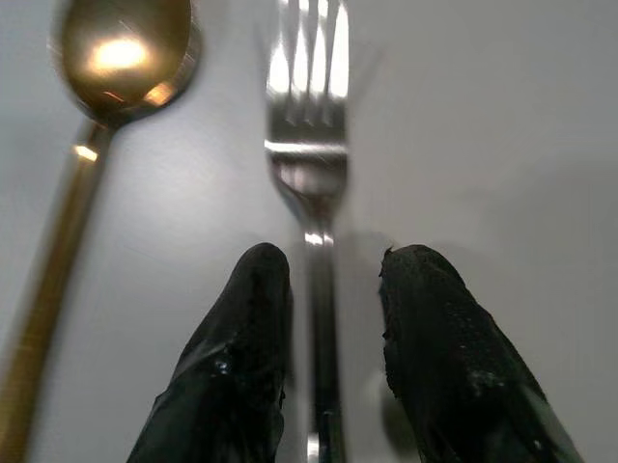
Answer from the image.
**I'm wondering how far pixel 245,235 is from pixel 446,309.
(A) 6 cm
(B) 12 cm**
A

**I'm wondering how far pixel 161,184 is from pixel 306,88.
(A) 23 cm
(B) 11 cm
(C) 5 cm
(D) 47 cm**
C

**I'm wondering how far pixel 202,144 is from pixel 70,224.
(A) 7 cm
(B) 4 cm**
B

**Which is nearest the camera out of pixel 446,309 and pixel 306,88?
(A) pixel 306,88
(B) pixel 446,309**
B

